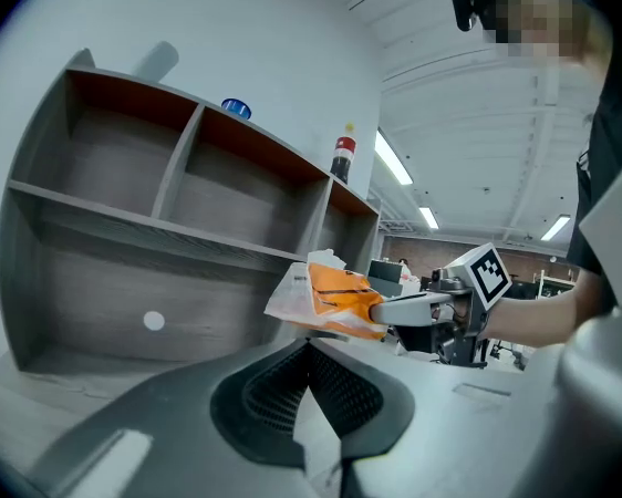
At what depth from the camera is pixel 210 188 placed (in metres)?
0.341

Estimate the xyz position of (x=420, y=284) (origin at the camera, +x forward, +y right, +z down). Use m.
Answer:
(2.333, 1.719, 0.550)

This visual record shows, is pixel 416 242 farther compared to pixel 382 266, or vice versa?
pixel 416 242

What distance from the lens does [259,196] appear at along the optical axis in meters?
0.419

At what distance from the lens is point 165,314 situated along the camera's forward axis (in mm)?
291

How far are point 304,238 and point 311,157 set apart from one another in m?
0.287

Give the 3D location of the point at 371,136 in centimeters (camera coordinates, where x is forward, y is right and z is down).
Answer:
(71.9, 29.6, -55.6)

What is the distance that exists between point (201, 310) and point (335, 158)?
21.39 inches

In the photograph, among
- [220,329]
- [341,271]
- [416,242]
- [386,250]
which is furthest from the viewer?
[386,250]

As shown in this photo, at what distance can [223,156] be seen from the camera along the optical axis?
0.346 m

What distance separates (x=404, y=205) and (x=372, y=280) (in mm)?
2323

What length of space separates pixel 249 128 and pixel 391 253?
5.741 m

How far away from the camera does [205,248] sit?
0.338 meters

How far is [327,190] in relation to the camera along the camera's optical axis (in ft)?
1.279

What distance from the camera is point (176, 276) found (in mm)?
306

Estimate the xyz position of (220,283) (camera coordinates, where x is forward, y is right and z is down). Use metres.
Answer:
(0.372, -0.220, 0.084)

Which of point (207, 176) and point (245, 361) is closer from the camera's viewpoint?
point (245, 361)

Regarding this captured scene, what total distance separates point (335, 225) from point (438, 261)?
5235 millimetres

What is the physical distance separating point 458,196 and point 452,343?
3766mm

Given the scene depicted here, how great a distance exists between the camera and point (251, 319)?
43.0cm

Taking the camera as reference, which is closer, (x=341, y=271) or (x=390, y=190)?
(x=341, y=271)

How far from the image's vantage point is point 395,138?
76.88 inches

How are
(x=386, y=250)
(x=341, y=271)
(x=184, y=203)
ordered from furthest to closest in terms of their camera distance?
(x=386, y=250)
(x=184, y=203)
(x=341, y=271)
